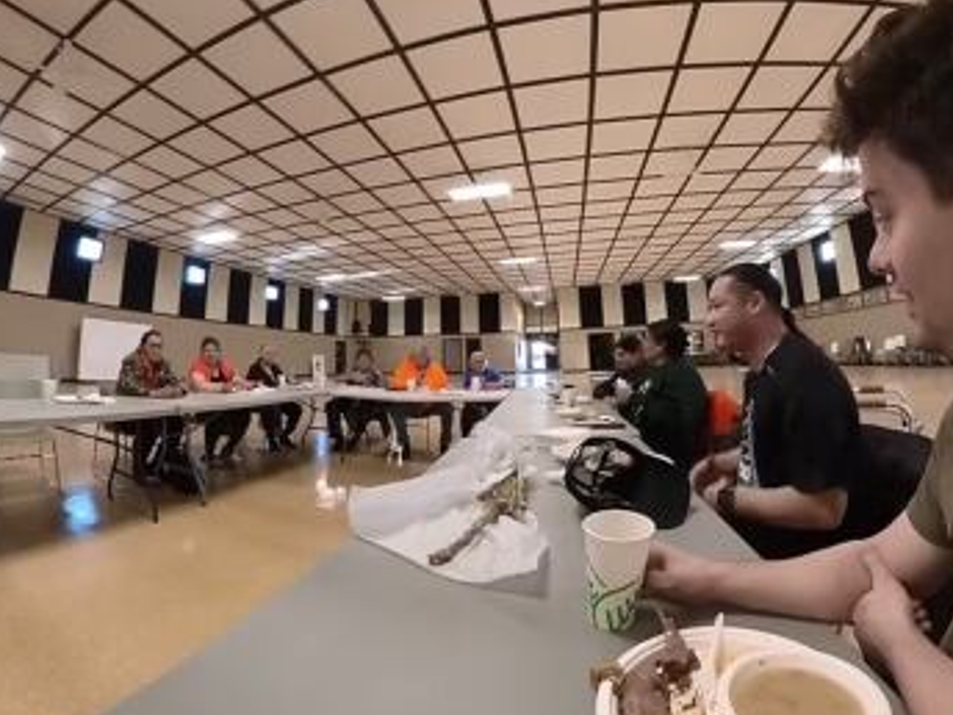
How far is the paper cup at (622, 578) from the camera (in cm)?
87.2
